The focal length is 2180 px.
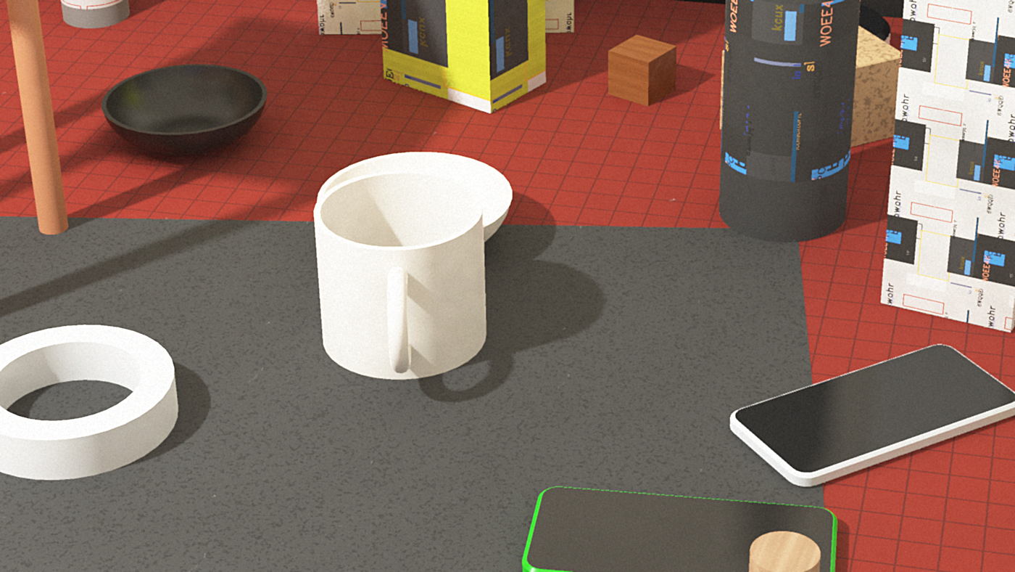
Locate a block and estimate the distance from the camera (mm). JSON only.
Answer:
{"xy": [641, 70], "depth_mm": 1433}

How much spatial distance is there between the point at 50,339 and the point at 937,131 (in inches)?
18.98

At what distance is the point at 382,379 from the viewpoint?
1.158 meters

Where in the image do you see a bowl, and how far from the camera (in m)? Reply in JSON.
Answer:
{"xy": [185, 108], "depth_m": 1.438}

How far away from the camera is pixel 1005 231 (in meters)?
1.159

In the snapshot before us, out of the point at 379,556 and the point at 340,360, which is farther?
the point at 340,360

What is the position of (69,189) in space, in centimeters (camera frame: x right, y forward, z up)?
(-27.2, 135.5, 6.0)

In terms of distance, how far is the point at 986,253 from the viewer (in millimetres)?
1171

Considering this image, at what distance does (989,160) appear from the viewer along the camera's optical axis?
45.07 inches

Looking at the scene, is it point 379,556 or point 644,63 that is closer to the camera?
point 379,556

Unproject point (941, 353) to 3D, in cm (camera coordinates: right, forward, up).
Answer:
(23.0, 115.4, -3.6)

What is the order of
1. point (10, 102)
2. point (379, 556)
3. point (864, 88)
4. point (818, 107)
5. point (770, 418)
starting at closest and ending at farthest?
point (379, 556)
point (770, 418)
point (818, 107)
point (864, 88)
point (10, 102)

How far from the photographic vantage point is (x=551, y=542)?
3.338 ft

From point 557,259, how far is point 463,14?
0.742ft

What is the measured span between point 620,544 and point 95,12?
72.6cm

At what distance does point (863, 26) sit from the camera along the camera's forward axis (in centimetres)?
146.3

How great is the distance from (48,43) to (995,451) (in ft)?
2.546

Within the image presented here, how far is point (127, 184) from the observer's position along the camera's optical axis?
1.360m

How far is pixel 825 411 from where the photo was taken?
1.108 metres
